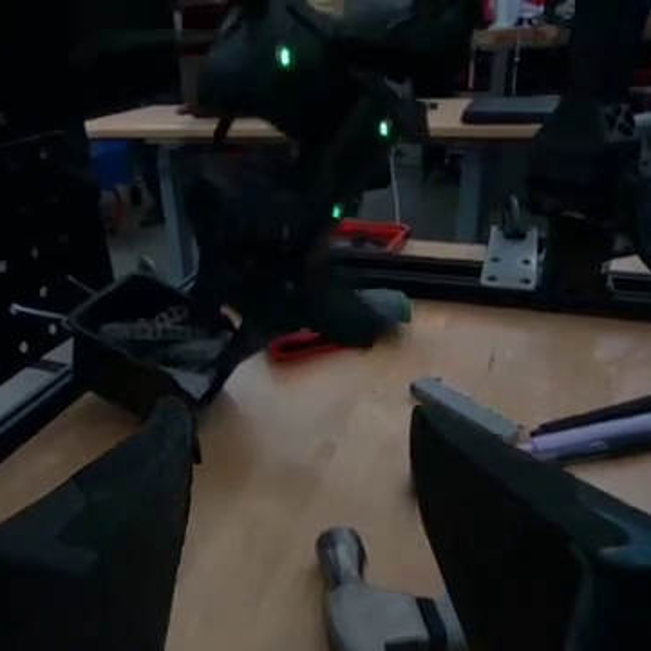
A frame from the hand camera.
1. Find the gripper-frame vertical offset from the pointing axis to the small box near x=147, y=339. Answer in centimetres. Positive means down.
9.5
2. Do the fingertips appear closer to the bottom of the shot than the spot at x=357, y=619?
no
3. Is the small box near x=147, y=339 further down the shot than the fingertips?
no
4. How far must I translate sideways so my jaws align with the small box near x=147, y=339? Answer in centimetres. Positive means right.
-8.3
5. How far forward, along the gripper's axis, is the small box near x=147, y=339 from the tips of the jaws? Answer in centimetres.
30.1
